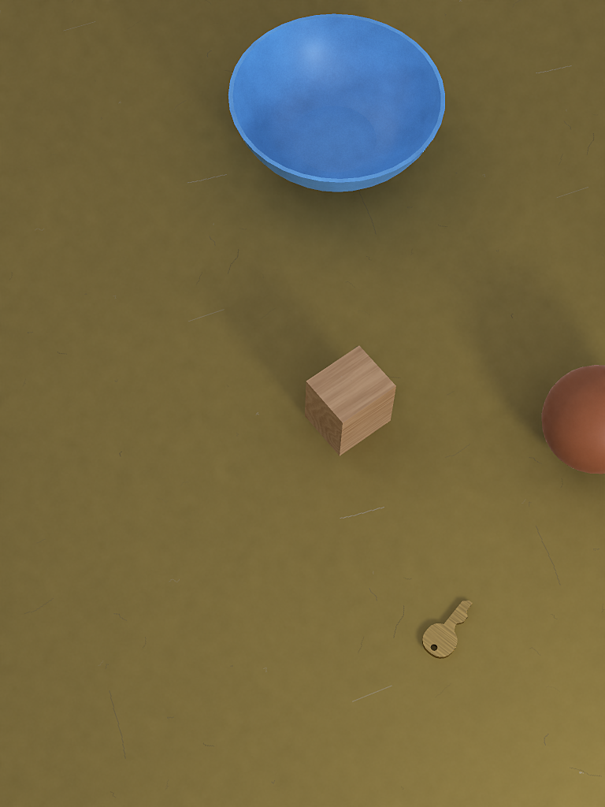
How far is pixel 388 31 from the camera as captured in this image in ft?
3.065

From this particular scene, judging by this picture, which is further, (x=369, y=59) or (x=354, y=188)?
(x=369, y=59)

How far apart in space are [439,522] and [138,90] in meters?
0.398

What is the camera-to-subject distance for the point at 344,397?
80.0 centimetres

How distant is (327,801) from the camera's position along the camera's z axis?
73.3cm

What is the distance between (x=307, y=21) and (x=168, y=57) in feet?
0.375

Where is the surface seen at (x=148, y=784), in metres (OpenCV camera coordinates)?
(-0.086, 0.212, 0.736)

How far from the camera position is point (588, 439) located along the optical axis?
0.780 m

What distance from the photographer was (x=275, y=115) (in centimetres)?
94.7

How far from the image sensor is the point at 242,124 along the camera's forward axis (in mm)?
908

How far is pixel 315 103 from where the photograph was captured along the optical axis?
95.9 centimetres

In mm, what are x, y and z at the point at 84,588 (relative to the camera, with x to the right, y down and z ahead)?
(-130, 110, 789)

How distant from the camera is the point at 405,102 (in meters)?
0.943

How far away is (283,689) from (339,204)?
34.6 centimetres

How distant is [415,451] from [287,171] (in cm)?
20.5

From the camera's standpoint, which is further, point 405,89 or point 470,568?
point 405,89

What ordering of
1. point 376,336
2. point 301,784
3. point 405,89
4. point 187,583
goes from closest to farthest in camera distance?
point 301,784, point 187,583, point 376,336, point 405,89
